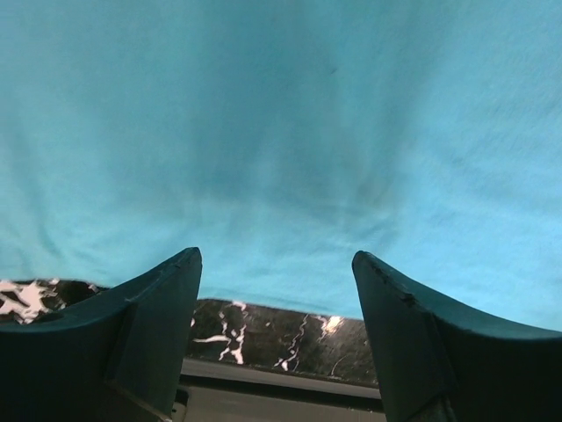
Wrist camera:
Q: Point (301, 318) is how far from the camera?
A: 8.4 in
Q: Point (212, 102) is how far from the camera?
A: 5.1 in
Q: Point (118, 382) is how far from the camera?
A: 2.9 in
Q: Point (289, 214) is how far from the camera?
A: 6.4 in
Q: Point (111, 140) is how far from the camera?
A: 5.5 in
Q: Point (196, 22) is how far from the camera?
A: 4.5 in
